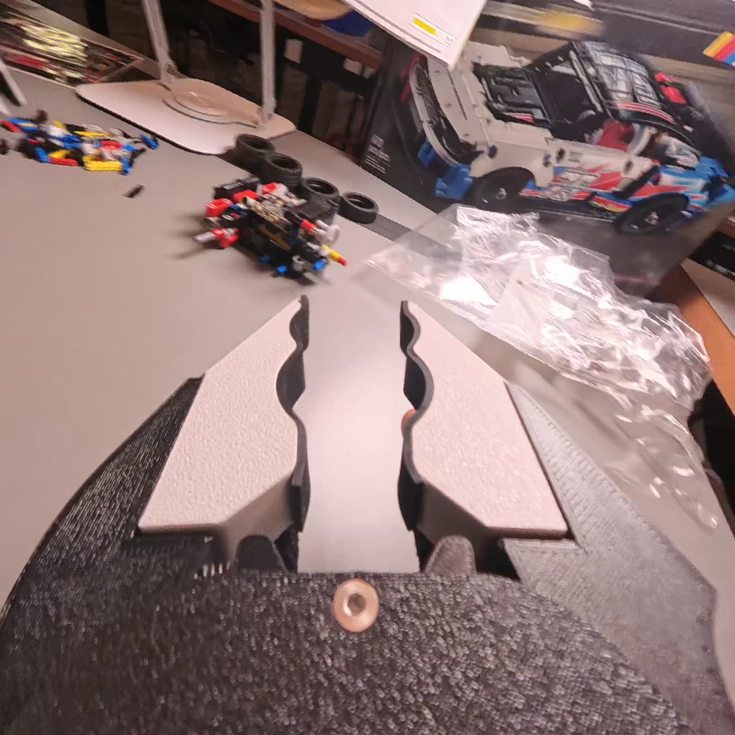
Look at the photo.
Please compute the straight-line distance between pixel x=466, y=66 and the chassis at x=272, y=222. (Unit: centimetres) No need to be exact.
30
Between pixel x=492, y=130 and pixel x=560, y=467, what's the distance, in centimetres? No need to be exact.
44
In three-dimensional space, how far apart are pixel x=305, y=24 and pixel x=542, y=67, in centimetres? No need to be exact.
139
